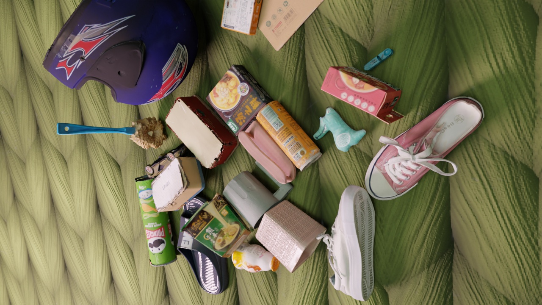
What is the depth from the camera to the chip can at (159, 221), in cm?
103.0
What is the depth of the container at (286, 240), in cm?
80.8
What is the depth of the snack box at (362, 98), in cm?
65.6
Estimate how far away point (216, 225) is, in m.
0.806
